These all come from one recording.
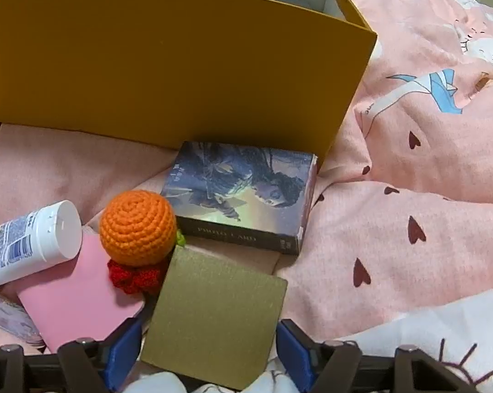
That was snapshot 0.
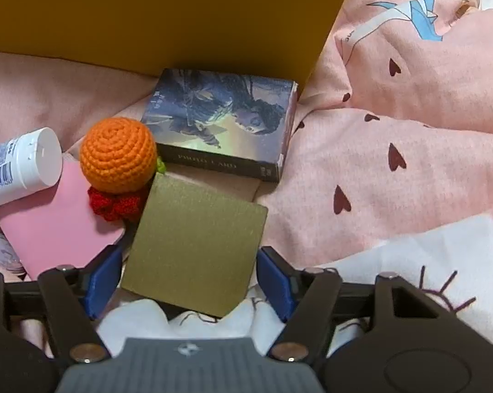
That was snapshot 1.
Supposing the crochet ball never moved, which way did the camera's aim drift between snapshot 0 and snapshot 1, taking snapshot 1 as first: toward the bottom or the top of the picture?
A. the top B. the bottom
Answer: A.
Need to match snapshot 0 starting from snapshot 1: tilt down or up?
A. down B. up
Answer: B.
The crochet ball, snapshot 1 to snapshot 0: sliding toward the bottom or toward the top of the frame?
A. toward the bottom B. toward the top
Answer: A.
